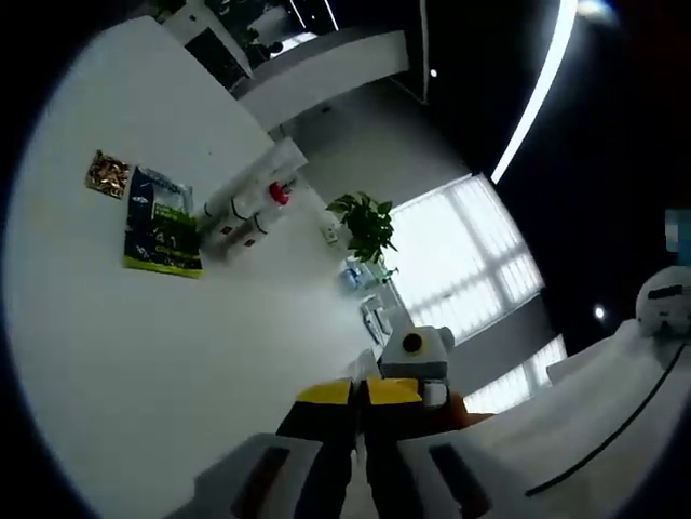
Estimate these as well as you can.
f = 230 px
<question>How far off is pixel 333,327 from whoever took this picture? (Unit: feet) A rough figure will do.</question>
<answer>2 feet</answer>
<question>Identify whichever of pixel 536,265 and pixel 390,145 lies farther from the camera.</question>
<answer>pixel 390,145</answer>
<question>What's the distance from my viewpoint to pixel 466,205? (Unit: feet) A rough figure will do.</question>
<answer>8 feet</answer>
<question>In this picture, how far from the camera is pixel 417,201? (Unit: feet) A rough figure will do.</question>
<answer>8 feet</answer>
